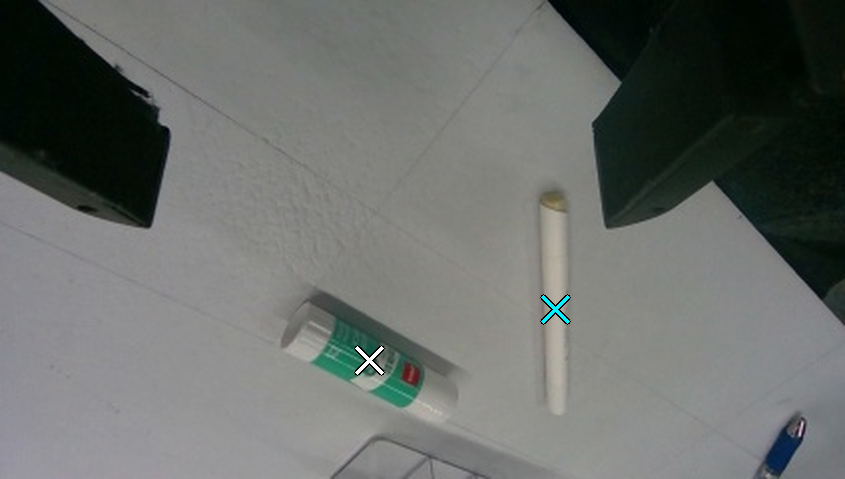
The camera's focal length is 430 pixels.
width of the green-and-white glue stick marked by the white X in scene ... 2.3 centimeters.
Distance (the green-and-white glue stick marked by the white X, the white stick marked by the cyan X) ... 9.8 centimeters.
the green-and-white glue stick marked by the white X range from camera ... 21.0 centimeters.
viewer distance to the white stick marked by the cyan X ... 22.5 centimeters.
